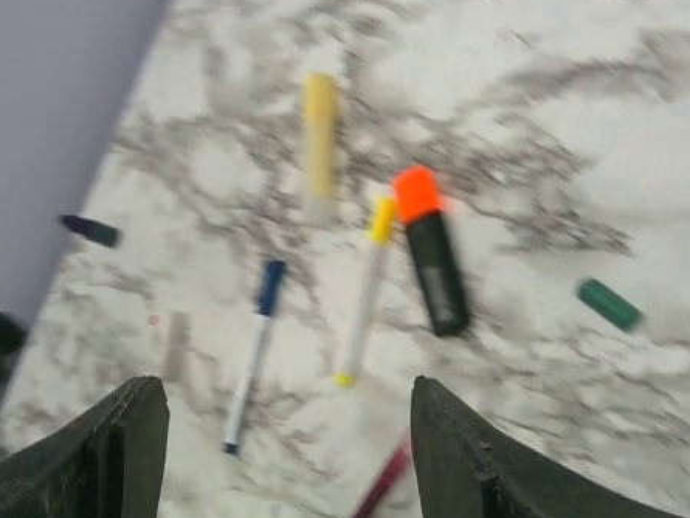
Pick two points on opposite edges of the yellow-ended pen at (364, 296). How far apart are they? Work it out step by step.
Real size ~ 12.4 cm
Edges: (343, 385), (389, 197)
Size in pixels = sqrt((389 - 343)**2 + (385 - 197)**2) = 194 px
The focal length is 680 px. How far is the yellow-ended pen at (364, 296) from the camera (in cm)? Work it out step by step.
Distance = focal length * real size / size in pixels = 680 * 12.4 / 194 = 43.5 cm
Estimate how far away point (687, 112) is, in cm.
32.9
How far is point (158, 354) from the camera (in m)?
0.562
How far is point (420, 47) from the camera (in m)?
0.456
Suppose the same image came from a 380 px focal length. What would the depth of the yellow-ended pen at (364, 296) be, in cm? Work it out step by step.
Distance = focal length * real size / size in pixels = 380 * 12.4 / 194 = 24.3 cm
